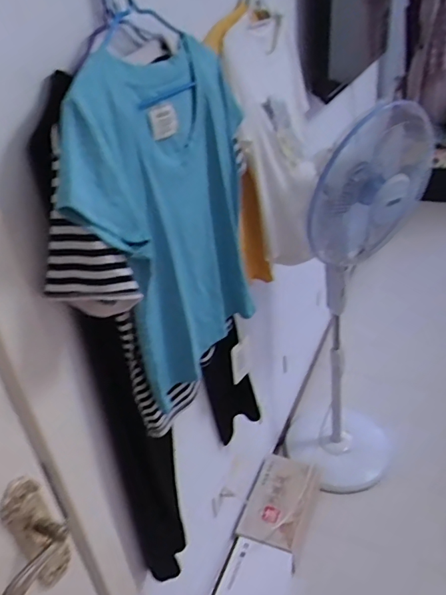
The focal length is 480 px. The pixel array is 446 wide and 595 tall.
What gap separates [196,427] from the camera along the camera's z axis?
1.288 meters

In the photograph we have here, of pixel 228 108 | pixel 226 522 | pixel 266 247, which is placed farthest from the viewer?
pixel 226 522

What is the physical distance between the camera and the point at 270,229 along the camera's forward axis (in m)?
1.160

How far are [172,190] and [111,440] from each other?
430 millimetres

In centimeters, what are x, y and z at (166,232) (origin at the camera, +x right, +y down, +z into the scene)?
(-8.4, -9.7, 71.5)

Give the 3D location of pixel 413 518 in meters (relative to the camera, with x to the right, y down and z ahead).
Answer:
(0.707, 0.818, 1.770)

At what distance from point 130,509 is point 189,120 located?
2.329 feet

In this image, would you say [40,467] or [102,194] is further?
[40,467]

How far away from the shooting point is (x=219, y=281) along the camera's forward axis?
0.913 m

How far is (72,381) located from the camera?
26.15 inches

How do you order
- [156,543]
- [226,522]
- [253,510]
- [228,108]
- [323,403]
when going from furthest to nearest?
[323,403] > [253,510] > [226,522] > [156,543] > [228,108]

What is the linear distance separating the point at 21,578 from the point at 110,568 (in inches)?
12.54

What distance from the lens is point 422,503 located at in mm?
1817

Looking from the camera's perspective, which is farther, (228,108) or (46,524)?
(228,108)

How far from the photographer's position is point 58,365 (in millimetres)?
627

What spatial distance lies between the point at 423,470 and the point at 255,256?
1.280m

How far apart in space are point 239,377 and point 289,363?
70.4 cm

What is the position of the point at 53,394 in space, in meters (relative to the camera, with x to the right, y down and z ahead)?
(-0.226, 0.129, 0.636)

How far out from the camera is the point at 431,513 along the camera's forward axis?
5.966 ft

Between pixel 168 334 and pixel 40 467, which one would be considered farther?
pixel 168 334

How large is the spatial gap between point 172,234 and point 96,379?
252 millimetres

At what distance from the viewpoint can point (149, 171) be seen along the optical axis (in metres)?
0.657

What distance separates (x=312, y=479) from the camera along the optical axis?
1717 mm
